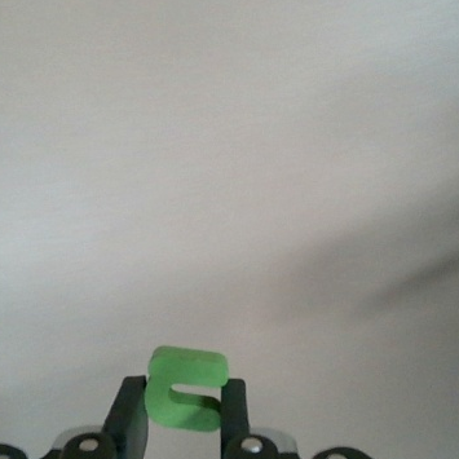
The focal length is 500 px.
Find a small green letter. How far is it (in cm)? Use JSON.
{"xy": [188, 366], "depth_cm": 14.8}
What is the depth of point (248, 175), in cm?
22.5
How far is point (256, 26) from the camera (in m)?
0.21
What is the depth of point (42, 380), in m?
0.26
